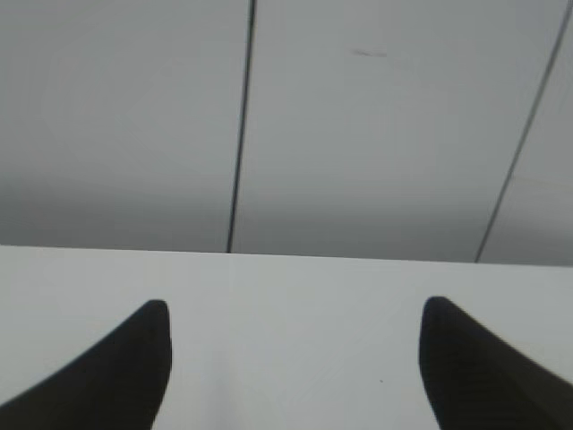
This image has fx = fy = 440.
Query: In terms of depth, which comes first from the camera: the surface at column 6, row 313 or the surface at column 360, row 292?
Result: the surface at column 6, row 313
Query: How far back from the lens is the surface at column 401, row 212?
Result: approximately 22.5 inches
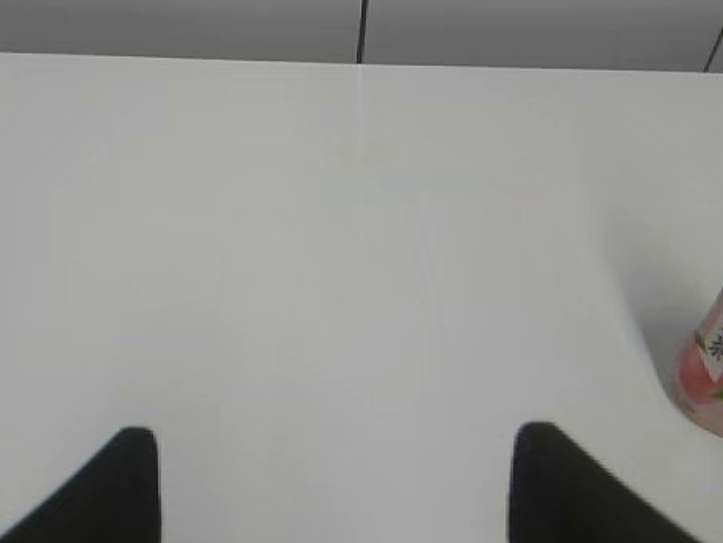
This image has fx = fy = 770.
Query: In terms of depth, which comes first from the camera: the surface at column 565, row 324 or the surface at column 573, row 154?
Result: the surface at column 565, row 324
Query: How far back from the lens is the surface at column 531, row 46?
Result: approximately 30.1 inches
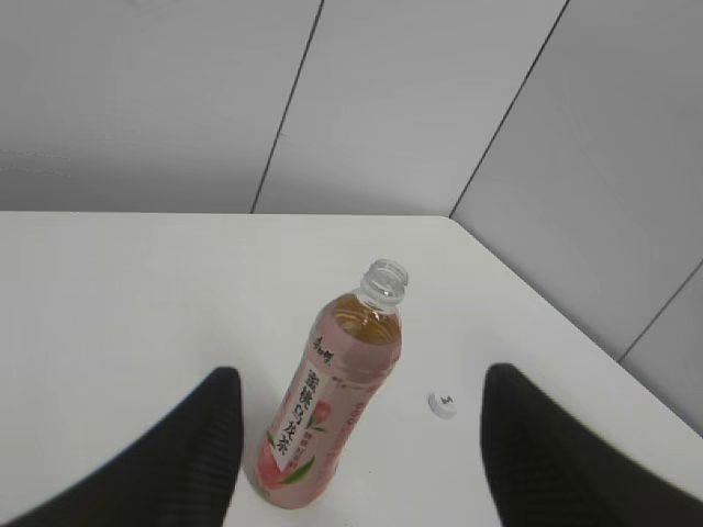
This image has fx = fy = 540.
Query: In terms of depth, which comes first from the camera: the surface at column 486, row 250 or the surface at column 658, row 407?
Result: the surface at column 658, row 407
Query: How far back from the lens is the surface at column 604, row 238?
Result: approximately 29.2 inches
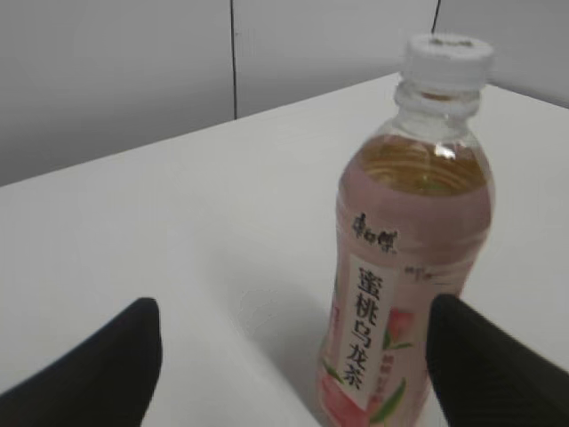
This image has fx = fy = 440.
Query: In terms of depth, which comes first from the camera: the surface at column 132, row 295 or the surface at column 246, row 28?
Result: the surface at column 132, row 295
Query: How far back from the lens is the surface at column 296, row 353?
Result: approximately 10.9 inches
